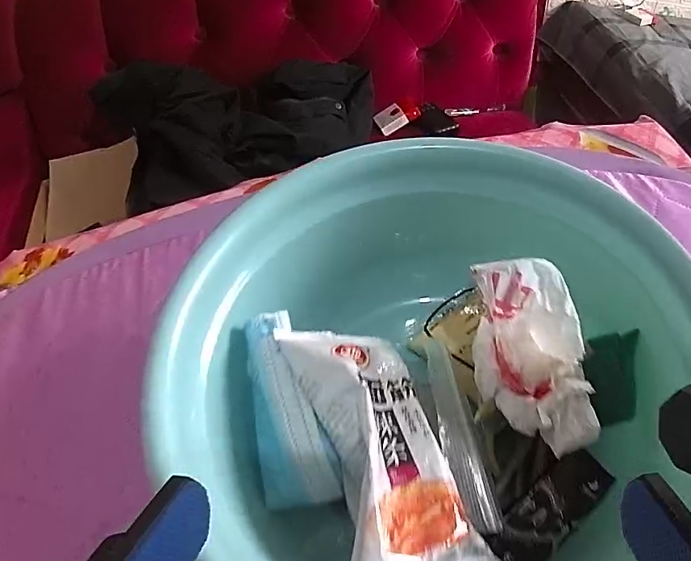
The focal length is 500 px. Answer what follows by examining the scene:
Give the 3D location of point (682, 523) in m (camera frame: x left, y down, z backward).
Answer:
(-0.064, 0.045, -0.070)

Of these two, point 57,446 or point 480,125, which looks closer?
point 57,446

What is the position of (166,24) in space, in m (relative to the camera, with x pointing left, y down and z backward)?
(0.358, -0.501, -0.831)

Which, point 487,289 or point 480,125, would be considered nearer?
point 487,289

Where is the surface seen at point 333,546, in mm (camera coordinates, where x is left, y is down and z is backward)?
(9, 129, -218)

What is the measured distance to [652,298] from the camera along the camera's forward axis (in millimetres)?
226

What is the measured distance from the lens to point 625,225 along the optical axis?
23.8 cm

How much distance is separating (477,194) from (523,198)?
0.088 feet

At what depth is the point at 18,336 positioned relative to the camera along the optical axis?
0.320 meters

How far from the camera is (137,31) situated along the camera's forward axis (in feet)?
2.701

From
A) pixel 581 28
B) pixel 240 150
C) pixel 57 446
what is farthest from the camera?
pixel 581 28

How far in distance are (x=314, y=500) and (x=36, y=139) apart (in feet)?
3.257

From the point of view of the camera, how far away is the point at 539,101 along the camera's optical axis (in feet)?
4.399

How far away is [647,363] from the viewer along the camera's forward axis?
229 millimetres

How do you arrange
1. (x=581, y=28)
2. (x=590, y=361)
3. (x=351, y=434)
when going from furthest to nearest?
(x=581, y=28), (x=590, y=361), (x=351, y=434)

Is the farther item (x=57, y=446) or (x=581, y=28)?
(x=581, y=28)

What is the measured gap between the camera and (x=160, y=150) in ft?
2.549

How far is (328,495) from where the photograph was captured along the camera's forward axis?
8.59 inches

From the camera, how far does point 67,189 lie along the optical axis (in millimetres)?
851

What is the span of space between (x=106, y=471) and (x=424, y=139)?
0.891 ft

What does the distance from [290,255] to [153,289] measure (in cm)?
13.3

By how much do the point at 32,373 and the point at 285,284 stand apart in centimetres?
20.6

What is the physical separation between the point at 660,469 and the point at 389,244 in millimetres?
195
